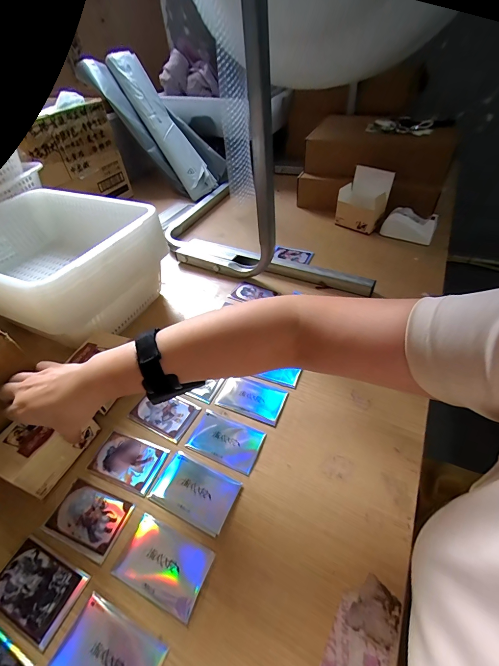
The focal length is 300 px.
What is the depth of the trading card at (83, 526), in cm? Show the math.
Edge pixels: (60, 503), (117, 537)
Physical span ≈ 7.7 cm
Apparent span = sqrt((117 - 60)^2 + (537 - 503)^2) = 66 px
Distance from the camera = focal length * physical span / apparent span = 300 * 7.7 / 66 = 35.0 cm
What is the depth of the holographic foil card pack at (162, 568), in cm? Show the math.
Edge pixels: (128, 545), (201, 588)
Physical span ≈ 8.9 cm
Apparent span = sqrt((201 - 128)^2 + (588 - 545)^2) = 85 px
Distance from the camera = focal length * physical span / apparent span = 300 * 8.9 / 85 = 31.4 cm
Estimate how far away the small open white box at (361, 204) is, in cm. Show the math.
Edge pixels: (371, 167), (353, 230)
Physical span ≈ 16.1 cm
Apparent span = sqrt((371 - 353)^2 + (230 - 167)^2) = 66 px
Distance from the camera = focal length * physical span / apparent span = 300 * 16.1 / 66 = 73.2 cm
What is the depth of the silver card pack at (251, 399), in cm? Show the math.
Edge pixels: (222, 387), (282, 410)
Physical span ≈ 9.5 cm
Apparent span = sqrt((282 - 222)^2 + (410 - 387)^2) = 64 px
Distance from the camera = focal length * physical span / apparent span = 300 * 9.5 / 64 = 44.5 cm
